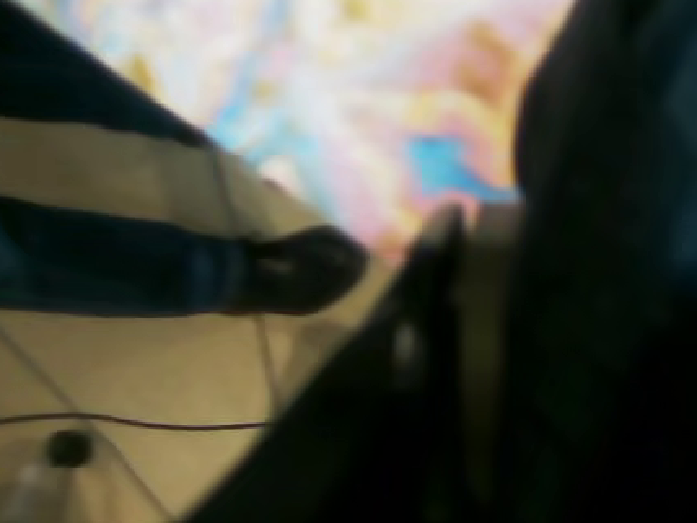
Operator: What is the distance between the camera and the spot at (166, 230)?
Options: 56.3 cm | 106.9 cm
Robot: 106.9 cm
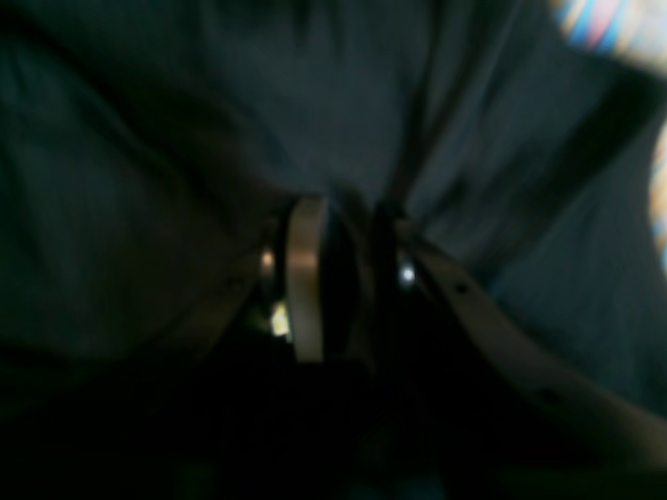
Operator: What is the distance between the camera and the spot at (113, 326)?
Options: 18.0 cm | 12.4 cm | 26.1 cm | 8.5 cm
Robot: 12.4 cm
